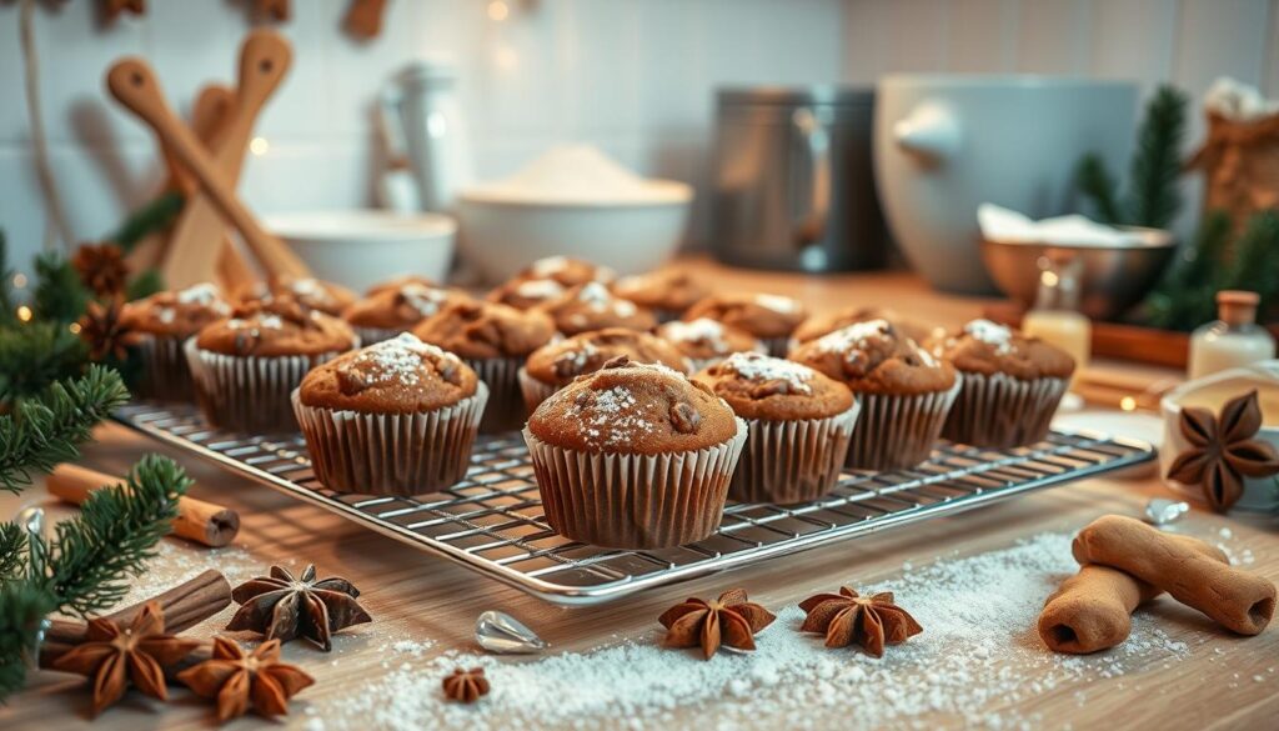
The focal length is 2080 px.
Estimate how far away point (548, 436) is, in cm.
111.1
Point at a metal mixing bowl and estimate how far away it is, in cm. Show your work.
Pixel: (1099, 270)
Edge pixels: (989, 270), (1163, 270)
Apparent size = 1163 − 989 = 174 px
True size ≈ 13.2 cm
Depth = focal length × true size ÷ apparent size = 2080 × 13.2 ÷ 174 = 157.8 cm
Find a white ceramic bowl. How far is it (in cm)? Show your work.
Pixel: (573, 229)
Edge pixels: (464, 234), (686, 221)
Apparent size = √((686 − 464)² + (234 − 221)²) = 222 px
True size ≈ 19.1 cm
Depth = focal length × true size ÷ apparent size = 2080 × 19.1 ÷ 222 = 179.0 cm
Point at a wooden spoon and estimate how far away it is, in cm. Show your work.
Pixel: (227, 160)
Edge pixels: (179, 289), (274, 33)
Apparent size = √((274 − 179)² + (289 − 33)²) = 273 px
True size ≈ 21.7 cm
Depth = focal length × true size ÷ apparent size = 2080 × 21.7 ÷ 273 = 165.3 cm
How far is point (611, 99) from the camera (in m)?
2.05
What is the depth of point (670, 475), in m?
1.10
